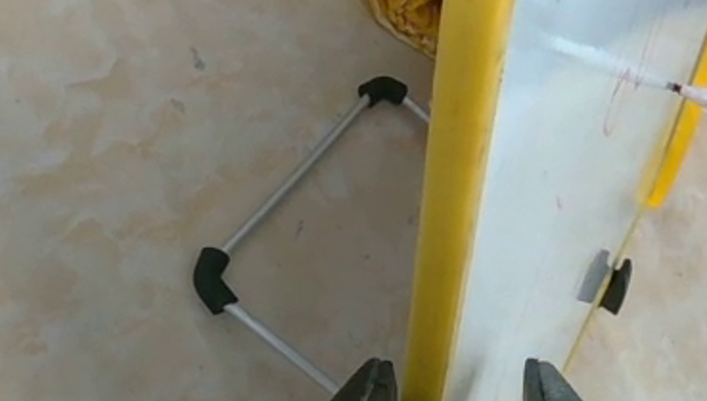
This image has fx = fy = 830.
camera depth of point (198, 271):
13 inches
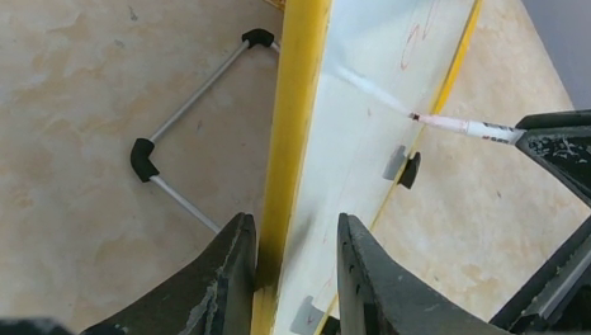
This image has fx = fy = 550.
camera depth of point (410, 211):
18 inches
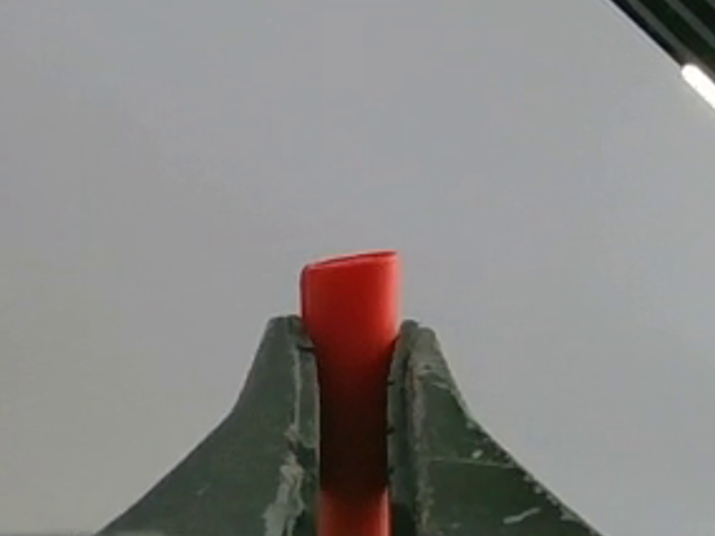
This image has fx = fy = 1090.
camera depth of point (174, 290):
33 inches
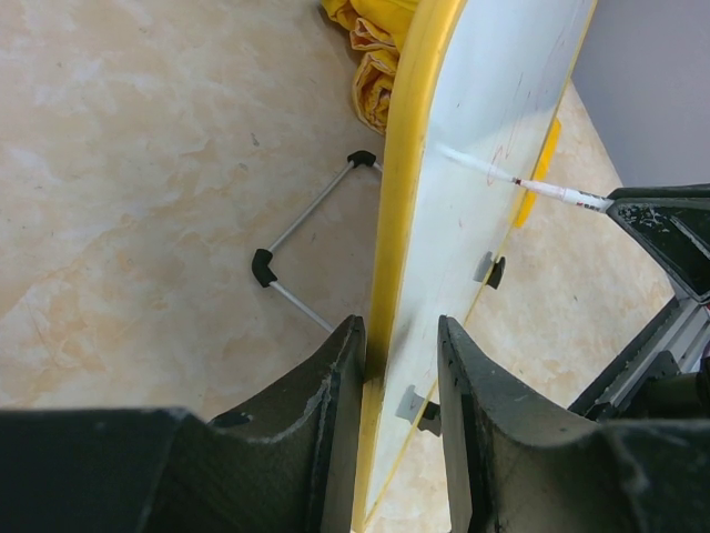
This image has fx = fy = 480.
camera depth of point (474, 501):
3 inches
